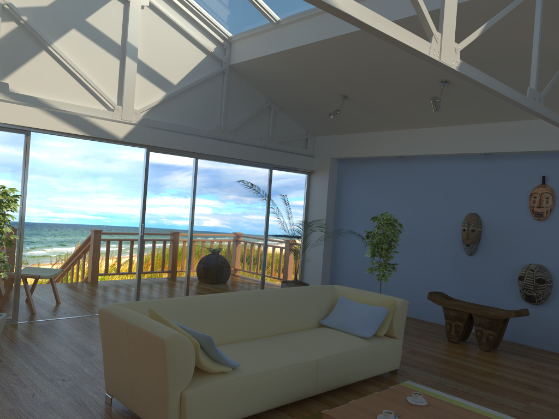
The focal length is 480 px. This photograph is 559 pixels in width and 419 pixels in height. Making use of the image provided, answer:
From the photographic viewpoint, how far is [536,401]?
3.79m

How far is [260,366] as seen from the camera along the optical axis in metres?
3.09

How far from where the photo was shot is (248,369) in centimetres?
303

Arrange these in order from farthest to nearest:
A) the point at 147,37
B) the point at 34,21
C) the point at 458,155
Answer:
the point at 458,155
the point at 147,37
the point at 34,21

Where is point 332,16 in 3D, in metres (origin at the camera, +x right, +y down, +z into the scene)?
(0.58, -2.09, 5.25)

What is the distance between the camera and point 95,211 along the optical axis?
11811 mm

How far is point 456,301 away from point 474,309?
1.21 feet

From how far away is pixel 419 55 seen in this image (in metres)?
2.56

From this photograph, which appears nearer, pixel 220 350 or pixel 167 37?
pixel 220 350

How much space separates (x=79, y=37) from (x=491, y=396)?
528 cm

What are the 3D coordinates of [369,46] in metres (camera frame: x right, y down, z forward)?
(0.96, -1.74, 5.16)

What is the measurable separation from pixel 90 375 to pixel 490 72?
15.1 feet

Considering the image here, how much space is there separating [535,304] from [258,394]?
3.89 m

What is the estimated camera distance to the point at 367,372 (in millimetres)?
3790

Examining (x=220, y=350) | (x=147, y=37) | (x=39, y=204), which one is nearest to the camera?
(x=220, y=350)

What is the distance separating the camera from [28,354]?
4039 mm

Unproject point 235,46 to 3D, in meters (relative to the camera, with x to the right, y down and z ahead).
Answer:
(-0.60, -2.20, 6.50)

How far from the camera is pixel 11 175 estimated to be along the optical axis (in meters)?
4.89

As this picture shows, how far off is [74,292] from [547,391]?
5.73 m

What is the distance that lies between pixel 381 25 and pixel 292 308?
8.34ft

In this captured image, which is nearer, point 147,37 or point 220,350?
point 220,350

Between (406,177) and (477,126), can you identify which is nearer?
(477,126)

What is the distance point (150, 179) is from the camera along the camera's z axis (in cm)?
589
